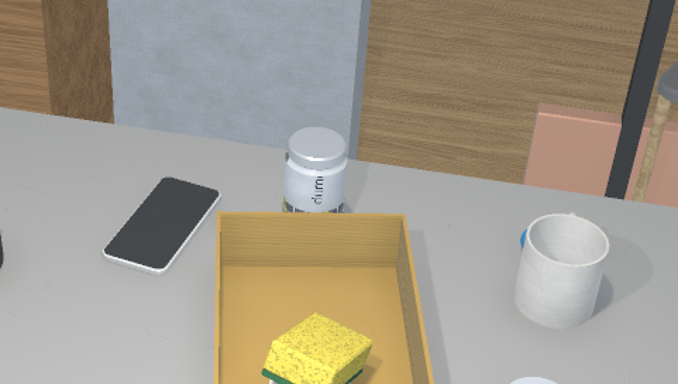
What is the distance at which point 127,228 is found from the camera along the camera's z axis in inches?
55.60

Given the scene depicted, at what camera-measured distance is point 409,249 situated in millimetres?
1310

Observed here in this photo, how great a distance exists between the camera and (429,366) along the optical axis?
1.175 m

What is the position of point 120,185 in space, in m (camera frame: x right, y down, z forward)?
(-0.254, -0.007, 1.486)

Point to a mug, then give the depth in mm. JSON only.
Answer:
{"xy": [556, 283], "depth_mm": 1303}

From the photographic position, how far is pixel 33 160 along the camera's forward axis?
1514mm

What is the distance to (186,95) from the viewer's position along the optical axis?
2790mm

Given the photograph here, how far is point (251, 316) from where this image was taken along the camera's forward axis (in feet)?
4.325

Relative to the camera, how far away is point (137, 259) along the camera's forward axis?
4.500 ft

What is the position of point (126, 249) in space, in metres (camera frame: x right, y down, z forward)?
(-0.230, 0.062, 1.383)

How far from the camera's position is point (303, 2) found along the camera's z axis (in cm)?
260.9
